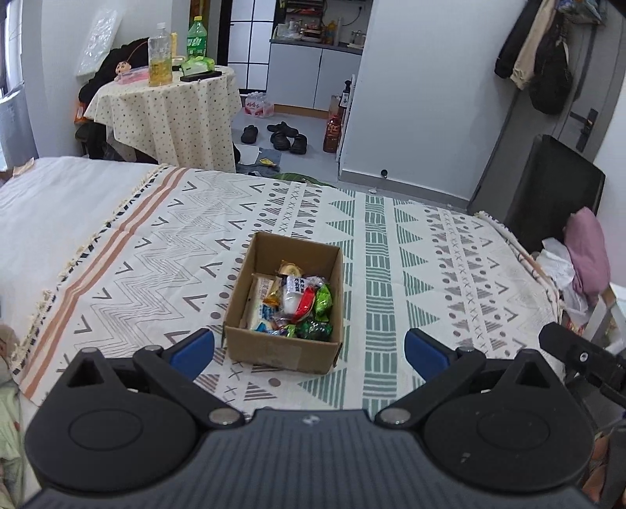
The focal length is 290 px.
### At what distance from the camera does the spot at (296, 407) appear?
[A] 53.1 cm
[B] 36.8 cm
[B]

### At what distance from the camera does the spot at (357, 47) appear?
[A] 369.1 cm
[B] 220.7 cm
[B]

### At what distance from the camera does the spot at (348, 405) appear?
[A] 37.8 cm
[B] 26.2 cm
[C] 54.5 cm
[D] 78.6 cm
[A]

### At what distance from the camera does the spot at (457, 166) appear?
[A] 333.8 cm
[B] 155.6 cm
[B]

### At what distance from the camera does the spot at (197, 274) appear?
[A] 51.4 cm
[B] 32.6 cm
[A]

### At what distance from the camera does the spot at (83, 380) appear?
[A] 6.6 cm
[B] 13.8 cm
[C] 1.5 cm
[D] 3.2 cm
[A]

### Is the camera more than 140 cm away from the spot at (452, 283)?
[A] No
[B] Yes
[A]

